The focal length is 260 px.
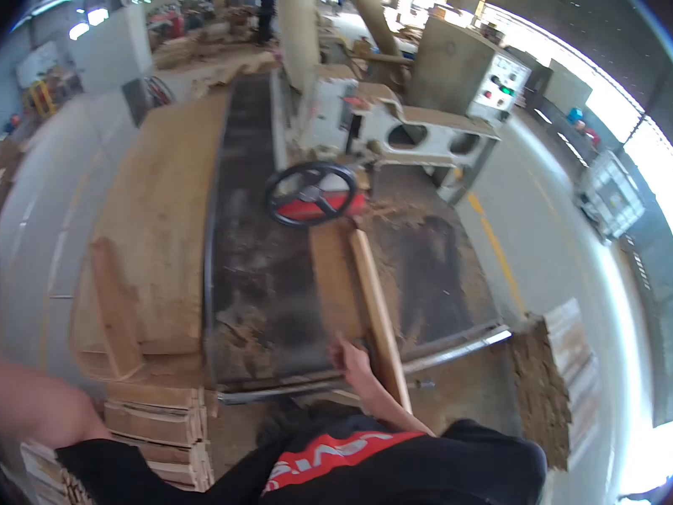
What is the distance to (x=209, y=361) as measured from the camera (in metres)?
0.565

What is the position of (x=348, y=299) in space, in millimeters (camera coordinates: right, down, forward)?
(32, 122, 673)

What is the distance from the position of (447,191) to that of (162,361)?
3.814ft

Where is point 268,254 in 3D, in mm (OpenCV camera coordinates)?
(-192, 5, 722)

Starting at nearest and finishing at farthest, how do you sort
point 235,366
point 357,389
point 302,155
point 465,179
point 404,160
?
point 357,389 → point 235,366 → point 302,155 → point 404,160 → point 465,179

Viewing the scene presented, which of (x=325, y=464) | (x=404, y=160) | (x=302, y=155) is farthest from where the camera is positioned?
(x=404, y=160)

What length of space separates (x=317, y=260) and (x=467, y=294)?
481 mm

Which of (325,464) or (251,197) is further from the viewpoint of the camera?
(251,197)

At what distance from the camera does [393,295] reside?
0.710 metres

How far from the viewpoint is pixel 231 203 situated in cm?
78.9

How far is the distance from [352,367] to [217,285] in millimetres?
413

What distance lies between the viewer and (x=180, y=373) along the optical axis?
1.774 feet

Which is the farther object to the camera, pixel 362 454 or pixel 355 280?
pixel 355 280

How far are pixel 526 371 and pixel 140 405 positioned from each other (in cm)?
195.5

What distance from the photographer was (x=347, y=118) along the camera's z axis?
61.6cm

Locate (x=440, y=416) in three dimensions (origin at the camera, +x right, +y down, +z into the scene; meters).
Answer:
(0.656, 1.008, 1.280)

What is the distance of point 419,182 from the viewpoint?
0.946 m

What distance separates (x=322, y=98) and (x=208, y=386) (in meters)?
0.799

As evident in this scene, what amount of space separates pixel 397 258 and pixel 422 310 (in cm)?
17.1

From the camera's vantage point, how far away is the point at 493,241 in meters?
2.145

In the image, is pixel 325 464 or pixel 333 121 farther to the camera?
pixel 333 121

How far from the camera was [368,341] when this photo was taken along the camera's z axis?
609 mm

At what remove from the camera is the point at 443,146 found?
30.92 inches
